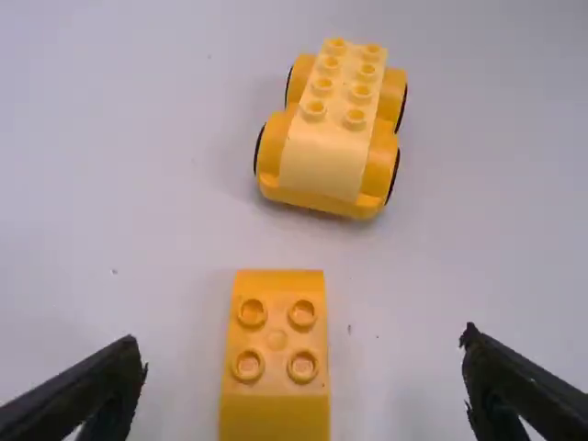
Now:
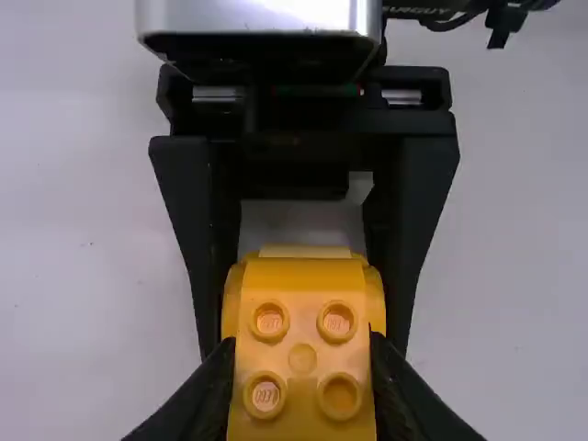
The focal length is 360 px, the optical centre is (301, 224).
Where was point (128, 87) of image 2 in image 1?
out of view
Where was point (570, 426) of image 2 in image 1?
[544, 224]
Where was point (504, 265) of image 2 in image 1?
[522, 132]
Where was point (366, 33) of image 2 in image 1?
out of view
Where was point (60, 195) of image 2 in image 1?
[193, 32]
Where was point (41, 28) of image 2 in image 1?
out of view
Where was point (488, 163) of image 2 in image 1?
[527, 74]
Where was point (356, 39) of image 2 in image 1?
moved
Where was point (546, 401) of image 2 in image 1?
[530, 208]
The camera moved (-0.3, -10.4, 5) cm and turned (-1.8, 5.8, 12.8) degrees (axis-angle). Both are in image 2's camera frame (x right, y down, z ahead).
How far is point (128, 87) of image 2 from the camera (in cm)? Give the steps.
Match in image 1: out of view, so can't triangulate
Estimated depth ~ 23.1 cm
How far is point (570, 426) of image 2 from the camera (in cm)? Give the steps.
Match in image 1: (544, 224)
Lens distortion: small
With the camera's turn undone = (544, 224) rotated by (1.8, -5.8, -12.8) degrees = (488, 166)
Disparity in y = 166 - 426 = -260 px
Pixels from centre = 166 - 224 = -58 px
Depth = (focal length * move down - pixels from centre * move ahead) / disparity = (360 * (-10.4) - (-58) * 5) / (-260) = (-3744 - (-290)) / (-260) = -3454 / (-260) = 13.3 cm
